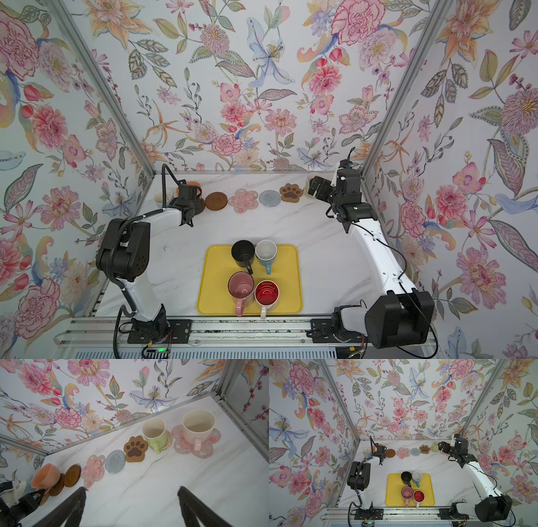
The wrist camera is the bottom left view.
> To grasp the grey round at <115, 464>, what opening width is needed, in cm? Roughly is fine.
11 cm
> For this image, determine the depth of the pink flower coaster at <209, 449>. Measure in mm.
315 mm
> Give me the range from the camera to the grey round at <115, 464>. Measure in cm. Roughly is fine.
44 cm
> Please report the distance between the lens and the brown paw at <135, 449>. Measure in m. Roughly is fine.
0.43 m
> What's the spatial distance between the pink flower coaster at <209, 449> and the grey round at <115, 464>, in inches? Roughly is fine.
14 in
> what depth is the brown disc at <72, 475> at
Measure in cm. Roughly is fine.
51 cm
